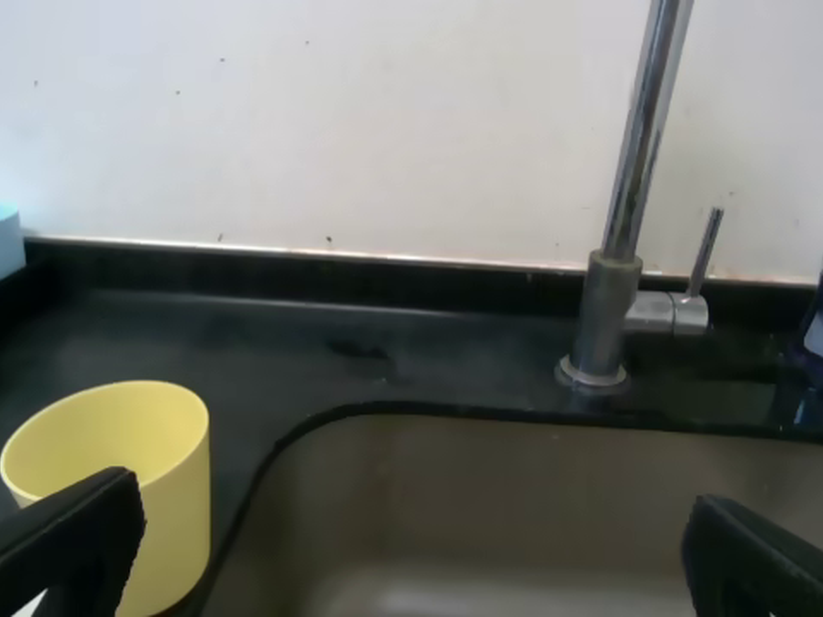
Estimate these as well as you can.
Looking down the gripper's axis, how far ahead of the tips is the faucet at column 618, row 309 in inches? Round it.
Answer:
11 inches
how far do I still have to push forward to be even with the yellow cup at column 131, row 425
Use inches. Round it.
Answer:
5 inches
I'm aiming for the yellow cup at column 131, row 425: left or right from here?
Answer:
Left
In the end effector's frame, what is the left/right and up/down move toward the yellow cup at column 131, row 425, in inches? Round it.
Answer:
Left 5 inches, then down 4 inches
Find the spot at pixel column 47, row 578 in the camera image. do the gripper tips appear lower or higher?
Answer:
Higher
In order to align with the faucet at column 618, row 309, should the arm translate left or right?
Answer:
Right
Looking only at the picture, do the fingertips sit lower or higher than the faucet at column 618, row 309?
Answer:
Lower
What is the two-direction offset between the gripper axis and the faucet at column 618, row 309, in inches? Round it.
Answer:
Right 5 inches, then down 4 inches
